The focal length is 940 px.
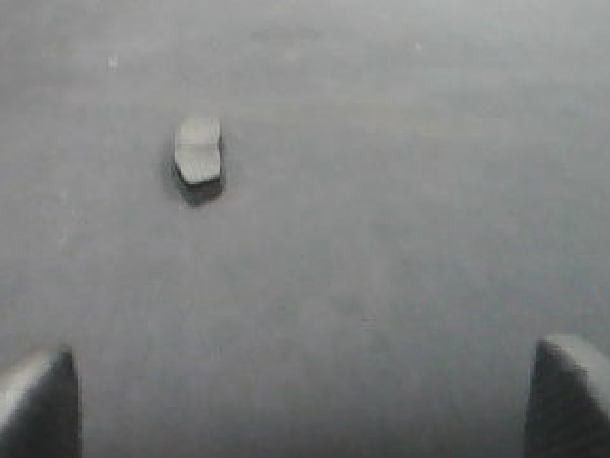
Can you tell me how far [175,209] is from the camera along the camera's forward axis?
0.62m

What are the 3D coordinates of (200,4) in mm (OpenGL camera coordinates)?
(-105, 226, -937)

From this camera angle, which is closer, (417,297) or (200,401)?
(200,401)

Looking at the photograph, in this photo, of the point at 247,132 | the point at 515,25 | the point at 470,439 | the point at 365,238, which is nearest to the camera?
the point at 470,439

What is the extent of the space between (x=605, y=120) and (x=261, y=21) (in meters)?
0.34

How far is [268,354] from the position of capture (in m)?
0.51

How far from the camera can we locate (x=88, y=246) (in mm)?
583

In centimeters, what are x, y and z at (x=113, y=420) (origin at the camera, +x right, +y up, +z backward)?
(-9.4, -9.4, -47.0)

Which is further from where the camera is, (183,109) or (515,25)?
(515,25)

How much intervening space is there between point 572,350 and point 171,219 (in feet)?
1.65

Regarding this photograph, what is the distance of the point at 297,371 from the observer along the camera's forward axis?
19.61 inches

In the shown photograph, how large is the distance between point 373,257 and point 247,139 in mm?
169

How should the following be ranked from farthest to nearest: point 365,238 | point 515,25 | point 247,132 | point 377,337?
1. point 515,25
2. point 247,132
3. point 365,238
4. point 377,337

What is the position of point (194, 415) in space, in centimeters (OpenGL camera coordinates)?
(-5.5, -9.2, -47.6)

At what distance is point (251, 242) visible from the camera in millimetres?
589

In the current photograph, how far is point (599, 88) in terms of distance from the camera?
78.4cm

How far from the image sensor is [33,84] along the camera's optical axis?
0.77 m

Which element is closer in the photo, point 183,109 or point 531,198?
point 531,198

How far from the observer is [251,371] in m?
0.50

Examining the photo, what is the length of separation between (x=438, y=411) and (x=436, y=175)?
0.22 m

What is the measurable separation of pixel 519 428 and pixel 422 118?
12.37 inches

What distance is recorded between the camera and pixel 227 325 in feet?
1.72

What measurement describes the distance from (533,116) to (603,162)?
0.258ft
